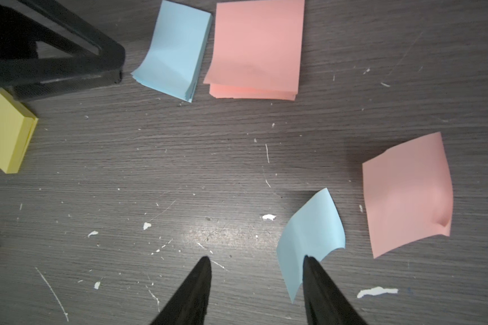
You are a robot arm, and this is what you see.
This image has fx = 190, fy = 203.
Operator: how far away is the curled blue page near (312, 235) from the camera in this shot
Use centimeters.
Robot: 17.3
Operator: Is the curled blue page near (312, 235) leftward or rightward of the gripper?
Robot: right
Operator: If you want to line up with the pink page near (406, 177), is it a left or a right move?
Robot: right
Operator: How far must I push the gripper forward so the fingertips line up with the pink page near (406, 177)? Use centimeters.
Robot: 6.6
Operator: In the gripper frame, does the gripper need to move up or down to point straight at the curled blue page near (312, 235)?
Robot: down
